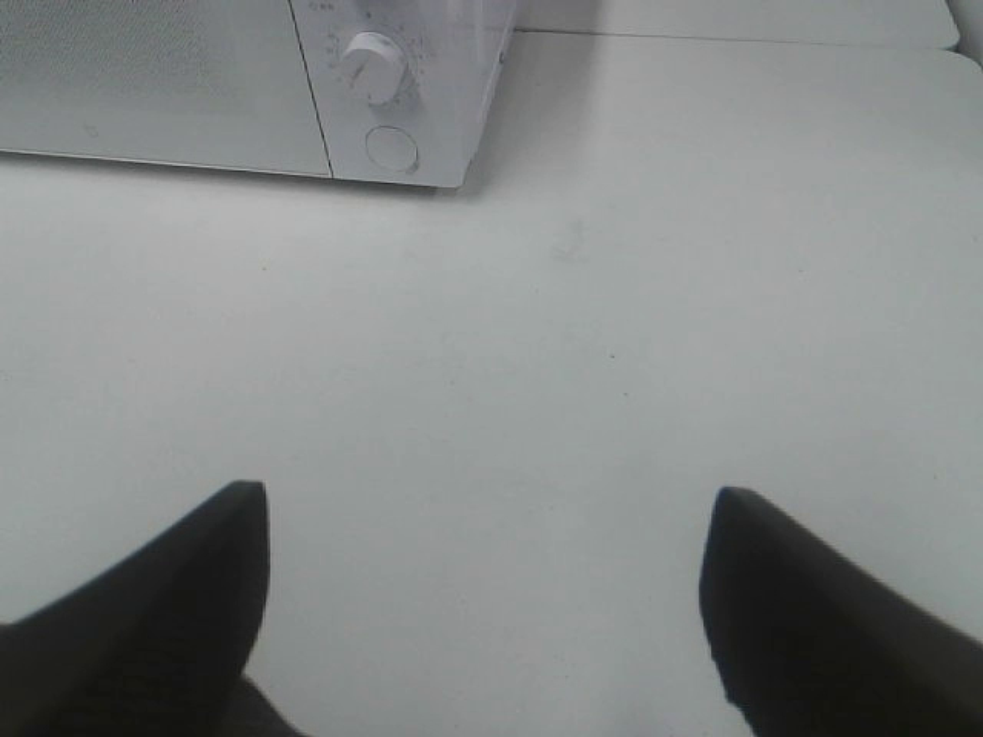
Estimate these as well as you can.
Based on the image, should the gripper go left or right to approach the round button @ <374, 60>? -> left
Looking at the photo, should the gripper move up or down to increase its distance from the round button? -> down
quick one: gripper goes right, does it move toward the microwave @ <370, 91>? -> nope
